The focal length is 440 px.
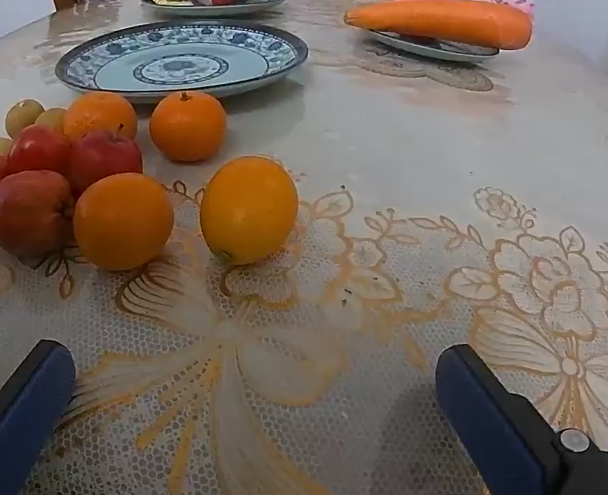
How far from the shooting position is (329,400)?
0.371 feet

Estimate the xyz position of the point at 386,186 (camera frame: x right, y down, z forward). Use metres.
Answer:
(0.038, -0.027, 0.193)

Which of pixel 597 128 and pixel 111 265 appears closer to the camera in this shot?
pixel 111 265

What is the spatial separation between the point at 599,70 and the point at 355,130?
1.630ft

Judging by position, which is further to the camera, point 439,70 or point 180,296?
point 439,70

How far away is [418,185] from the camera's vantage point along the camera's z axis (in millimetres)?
195

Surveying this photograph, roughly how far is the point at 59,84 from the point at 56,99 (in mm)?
33

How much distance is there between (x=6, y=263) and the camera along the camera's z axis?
0.135 metres

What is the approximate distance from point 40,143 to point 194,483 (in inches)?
5.15

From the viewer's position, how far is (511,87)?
0.329 metres

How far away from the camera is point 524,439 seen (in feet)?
0.224

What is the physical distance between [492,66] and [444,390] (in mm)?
371

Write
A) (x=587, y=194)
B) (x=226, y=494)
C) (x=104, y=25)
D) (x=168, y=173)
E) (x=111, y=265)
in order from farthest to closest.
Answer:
1. (x=104, y=25)
2. (x=587, y=194)
3. (x=168, y=173)
4. (x=111, y=265)
5. (x=226, y=494)

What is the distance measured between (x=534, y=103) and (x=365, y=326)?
0.926ft

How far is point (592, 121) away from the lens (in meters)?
0.304

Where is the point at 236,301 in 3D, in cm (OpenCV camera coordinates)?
(-2.1, 1.7, 13.6)

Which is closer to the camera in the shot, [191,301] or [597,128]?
[191,301]

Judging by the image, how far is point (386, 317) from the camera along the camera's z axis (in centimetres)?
13.6

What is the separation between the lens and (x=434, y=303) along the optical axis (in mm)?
142

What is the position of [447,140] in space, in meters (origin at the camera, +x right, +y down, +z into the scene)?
(0.083, -0.060, 0.234)

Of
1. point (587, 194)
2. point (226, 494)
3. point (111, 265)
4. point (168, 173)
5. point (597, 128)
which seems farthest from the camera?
point (597, 128)

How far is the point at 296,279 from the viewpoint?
0.478 ft

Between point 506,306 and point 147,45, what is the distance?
32.0 cm
